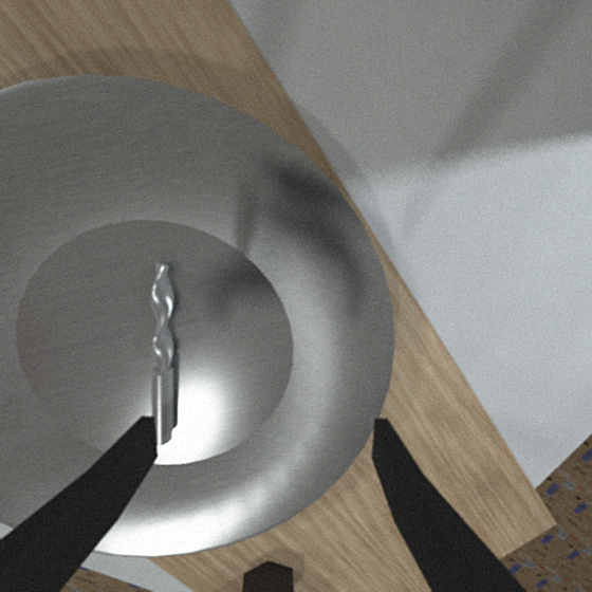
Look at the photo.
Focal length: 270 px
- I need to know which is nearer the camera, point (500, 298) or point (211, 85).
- Point (211, 85) sits closer.
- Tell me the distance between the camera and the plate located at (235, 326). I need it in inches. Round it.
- The plate located at (235, 326) sits about 6 inches away.
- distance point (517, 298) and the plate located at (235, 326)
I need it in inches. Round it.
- Roughly 7 inches.
